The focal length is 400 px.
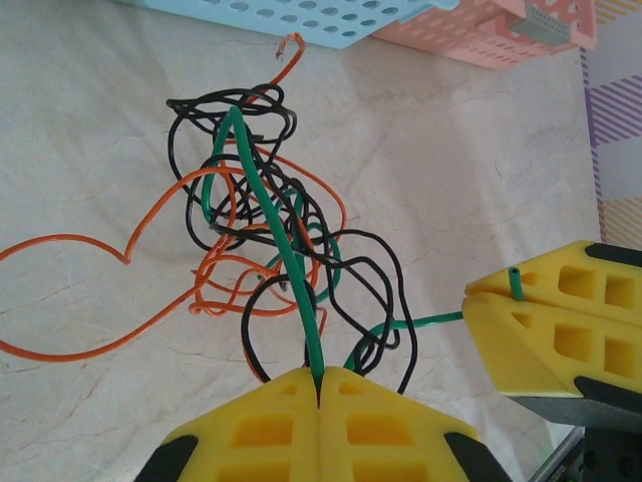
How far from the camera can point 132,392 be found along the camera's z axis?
0.557 feet

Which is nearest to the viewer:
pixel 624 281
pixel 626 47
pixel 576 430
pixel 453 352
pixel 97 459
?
pixel 624 281

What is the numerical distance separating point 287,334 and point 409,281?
0.111 metres

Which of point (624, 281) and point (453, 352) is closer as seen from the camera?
point (624, 281)

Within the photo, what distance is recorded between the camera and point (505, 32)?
0.283 meters

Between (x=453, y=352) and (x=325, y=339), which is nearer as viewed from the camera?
(x=325, y=339)

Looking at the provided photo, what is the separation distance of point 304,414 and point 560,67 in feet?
1.941

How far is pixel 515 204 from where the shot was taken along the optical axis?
0.399 meters

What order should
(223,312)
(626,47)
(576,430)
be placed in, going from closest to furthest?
(223,312) < (576,430) < (626,47)

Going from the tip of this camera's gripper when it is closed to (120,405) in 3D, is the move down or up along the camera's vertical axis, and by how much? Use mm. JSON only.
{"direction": "down", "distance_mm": 34}

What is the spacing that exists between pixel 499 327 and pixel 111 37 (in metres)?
0.195

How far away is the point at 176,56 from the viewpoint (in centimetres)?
18.9

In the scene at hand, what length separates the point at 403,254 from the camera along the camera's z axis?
0.940 feet

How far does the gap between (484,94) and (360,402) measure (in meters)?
0.376

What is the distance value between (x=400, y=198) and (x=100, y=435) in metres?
0.226

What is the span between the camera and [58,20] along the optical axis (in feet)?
0.525

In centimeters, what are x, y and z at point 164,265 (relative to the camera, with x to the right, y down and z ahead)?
(-7.0, 1.1, 18.1)

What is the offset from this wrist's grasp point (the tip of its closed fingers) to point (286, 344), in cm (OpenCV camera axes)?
(-1.7, 2.2, 12.7)

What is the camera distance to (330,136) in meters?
0.248

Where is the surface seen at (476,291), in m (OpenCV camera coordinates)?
(0.053, 0.016, 0.130)

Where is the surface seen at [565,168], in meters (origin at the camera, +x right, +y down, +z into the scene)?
(0.314, -0.093, 0.489)

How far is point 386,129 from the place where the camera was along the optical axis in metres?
0.282

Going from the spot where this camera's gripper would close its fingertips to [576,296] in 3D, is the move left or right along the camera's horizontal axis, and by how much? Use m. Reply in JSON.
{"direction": "right", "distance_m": 0.082}

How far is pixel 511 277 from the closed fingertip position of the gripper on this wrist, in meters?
0.071

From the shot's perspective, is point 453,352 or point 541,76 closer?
point 453,352

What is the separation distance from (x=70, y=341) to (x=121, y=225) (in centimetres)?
5.1

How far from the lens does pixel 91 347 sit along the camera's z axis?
0.161 metres
